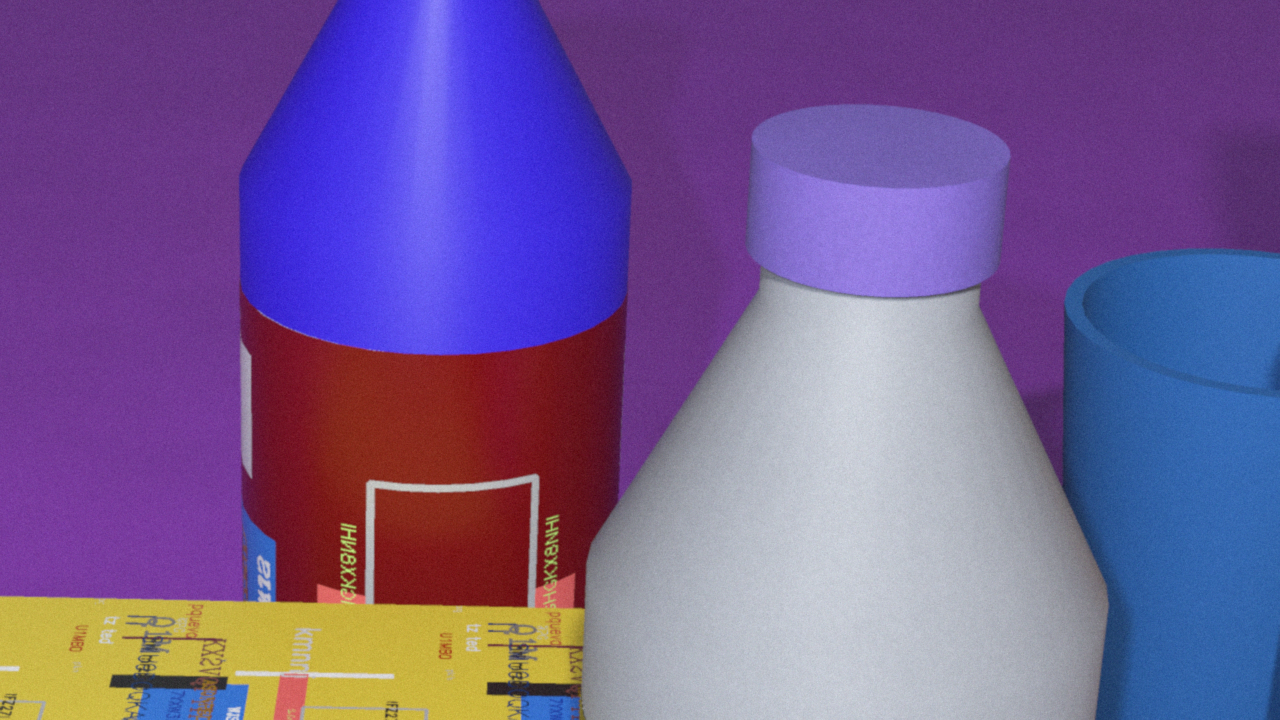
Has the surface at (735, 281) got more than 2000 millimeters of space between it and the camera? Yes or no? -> No
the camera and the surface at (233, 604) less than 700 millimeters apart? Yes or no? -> Yes
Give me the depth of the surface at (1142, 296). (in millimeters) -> 518
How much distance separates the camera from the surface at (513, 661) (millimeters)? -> 457
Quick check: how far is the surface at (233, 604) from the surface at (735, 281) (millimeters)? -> 353
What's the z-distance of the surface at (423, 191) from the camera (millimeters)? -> 463
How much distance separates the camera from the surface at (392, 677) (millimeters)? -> 451
